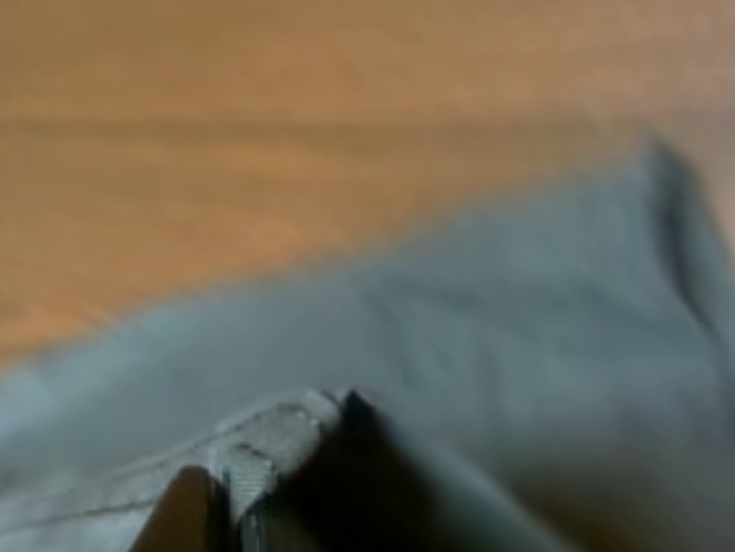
Point [676, 291] appears at a camera distance of 21.4 cm.
The depth at point [608, 500] is 21.6 cm.
Comparing point [48, 22] and point [113, 461], the more distant object is point [48, 22].
Between point [139, 359] and point [527, 330], the object deeper in the scene is point [139, 359].
Along the camera's viewing axis, point [35, 412] is 35.3 cm out.
The vector from point [608, 500] to point [48, 22] has a length of 35.1 cm.
The 3D distance between point [676, 291] and point [35, 412] comes to 26.1 cm.
